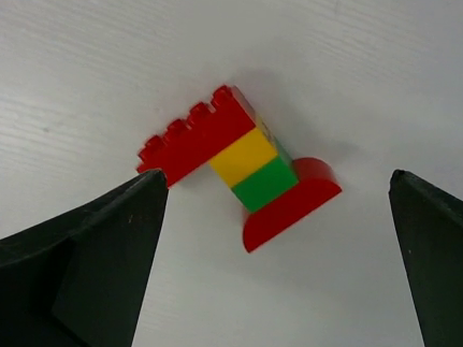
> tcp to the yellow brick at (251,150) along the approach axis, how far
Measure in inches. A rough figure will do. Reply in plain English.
The approach depth from the fingertips to the yellow brick at (251,150) is about 2in.
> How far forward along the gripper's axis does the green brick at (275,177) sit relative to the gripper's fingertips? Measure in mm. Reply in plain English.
The approach depth from the fingertips to the green brick at (275,177) is about 41mm.
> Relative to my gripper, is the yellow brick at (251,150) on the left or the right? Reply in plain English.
Relative to the end effector, the yellow brick at (251,150) falls on the left.
